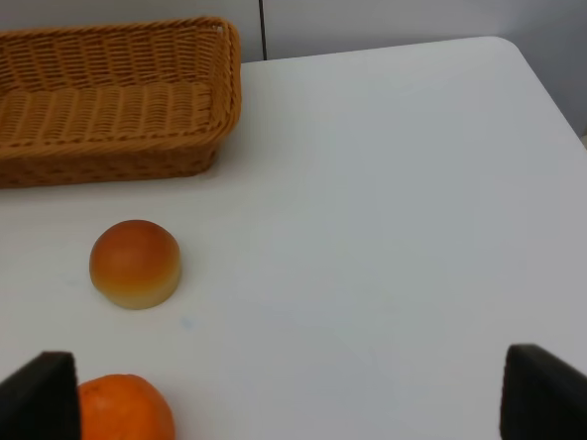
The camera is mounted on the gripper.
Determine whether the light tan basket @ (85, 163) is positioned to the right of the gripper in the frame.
Nope
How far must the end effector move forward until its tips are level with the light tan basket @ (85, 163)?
Approx. 39.6cm
